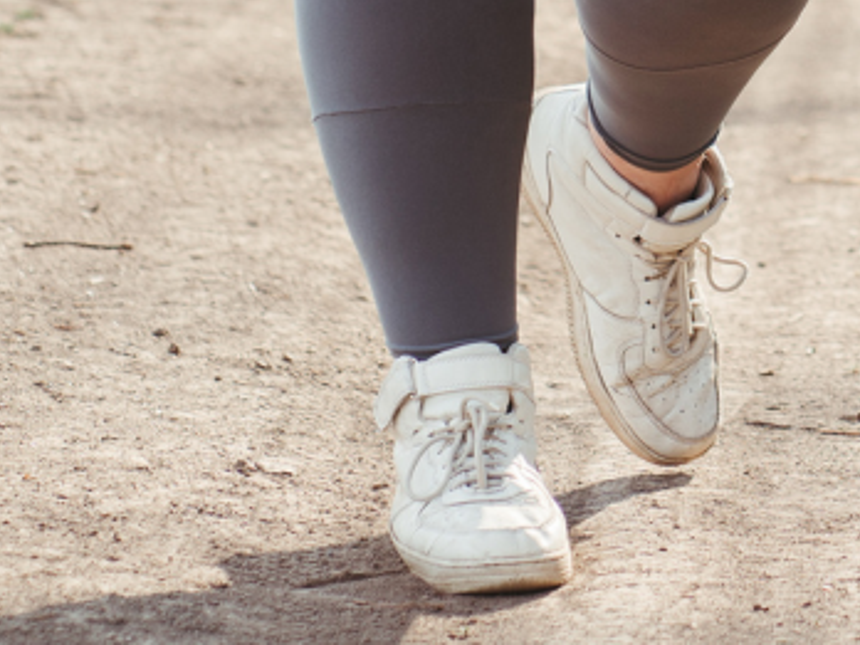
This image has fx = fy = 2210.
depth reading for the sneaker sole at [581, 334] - 136 cm
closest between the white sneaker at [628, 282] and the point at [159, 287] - The white sneaker at [628, 282]
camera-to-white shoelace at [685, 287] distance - 136 cm
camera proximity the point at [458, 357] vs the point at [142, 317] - The point at [458, 357]
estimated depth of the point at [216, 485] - 133 cm
